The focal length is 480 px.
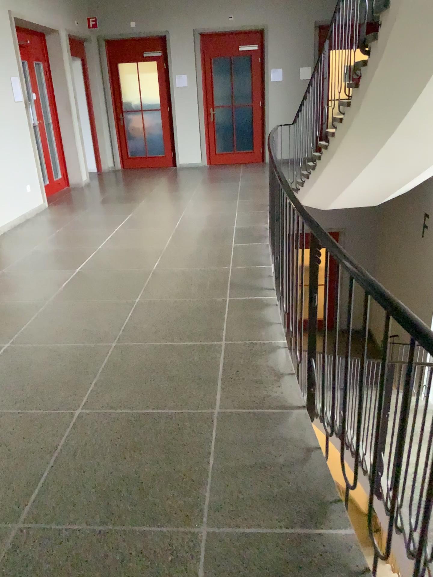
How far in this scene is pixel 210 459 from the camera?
202cm

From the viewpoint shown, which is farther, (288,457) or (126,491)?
(288,457)

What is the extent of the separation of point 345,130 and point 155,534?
13.0 feet

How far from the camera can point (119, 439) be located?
7.07ft

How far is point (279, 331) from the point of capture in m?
3.06

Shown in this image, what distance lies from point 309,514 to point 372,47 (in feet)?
10.9

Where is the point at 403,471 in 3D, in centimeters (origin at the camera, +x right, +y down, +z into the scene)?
(81, 81, 207)

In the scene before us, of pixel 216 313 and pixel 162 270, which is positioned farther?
pixel 162 270

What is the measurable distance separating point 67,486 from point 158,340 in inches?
48.1

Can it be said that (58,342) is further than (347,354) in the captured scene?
Yes

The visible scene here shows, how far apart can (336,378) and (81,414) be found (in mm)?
1237

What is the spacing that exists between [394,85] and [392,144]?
2.87 ft

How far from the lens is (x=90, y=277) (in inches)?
161

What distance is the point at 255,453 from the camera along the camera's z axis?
205 centimetres

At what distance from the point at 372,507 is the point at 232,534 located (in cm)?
49

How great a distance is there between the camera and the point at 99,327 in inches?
126

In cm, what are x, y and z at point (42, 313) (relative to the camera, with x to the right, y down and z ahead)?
(-124, 22, 345)

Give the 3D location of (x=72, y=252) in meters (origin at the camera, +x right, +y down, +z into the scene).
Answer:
(-1.41, -0.29, 4.72)

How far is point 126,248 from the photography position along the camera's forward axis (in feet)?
15.6

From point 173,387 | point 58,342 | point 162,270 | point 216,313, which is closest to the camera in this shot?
point 173,387

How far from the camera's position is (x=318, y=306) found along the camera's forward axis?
1.91 m

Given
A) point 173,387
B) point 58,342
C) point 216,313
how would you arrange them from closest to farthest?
point 173,387
point 58,342
point 216,313

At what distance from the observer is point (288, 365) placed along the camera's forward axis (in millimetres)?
2670
